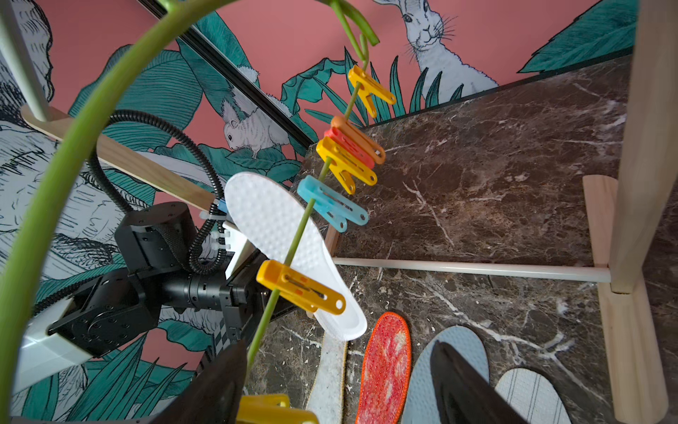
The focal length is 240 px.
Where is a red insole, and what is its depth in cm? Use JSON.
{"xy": [385, 382], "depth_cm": 33.4}
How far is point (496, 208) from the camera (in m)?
0.339
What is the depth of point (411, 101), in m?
0.557
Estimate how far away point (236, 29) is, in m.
0.590
